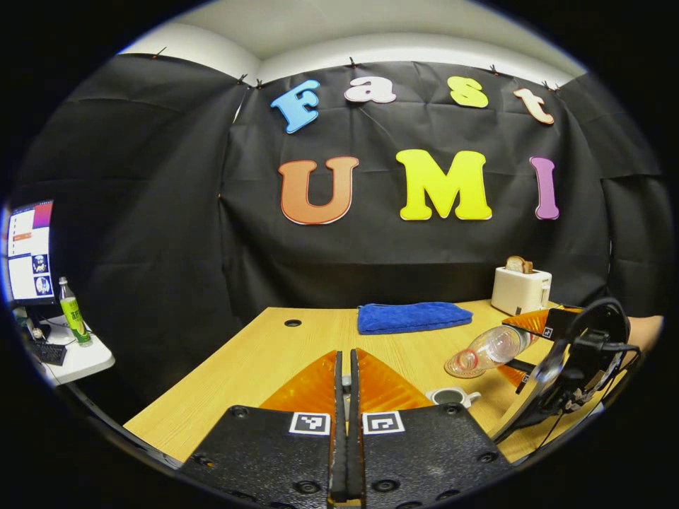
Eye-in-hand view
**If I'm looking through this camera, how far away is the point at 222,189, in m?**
Roughly 0.800m.

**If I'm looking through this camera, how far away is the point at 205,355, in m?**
Roughly 0.673m.

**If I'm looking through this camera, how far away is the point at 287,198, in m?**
Roughly 0.802m.

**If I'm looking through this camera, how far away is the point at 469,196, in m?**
Roughly 0.689m.

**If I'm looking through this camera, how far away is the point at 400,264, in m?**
Roughly 0.734m.

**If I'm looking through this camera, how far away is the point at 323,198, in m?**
Roughly 0.787m.

